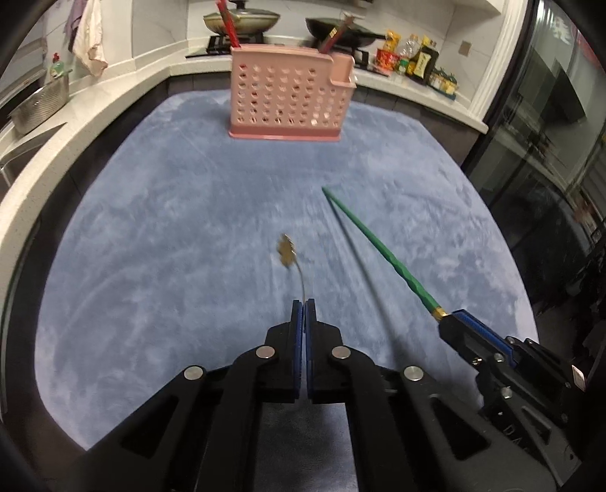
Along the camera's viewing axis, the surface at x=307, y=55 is 9.0 inches out.
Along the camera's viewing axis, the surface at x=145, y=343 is 5.9 inches out.
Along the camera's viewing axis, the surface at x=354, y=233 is 10.0 inches out.
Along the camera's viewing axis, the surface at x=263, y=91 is 10.6 inches out.
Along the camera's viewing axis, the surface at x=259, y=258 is 8.5 inches out.
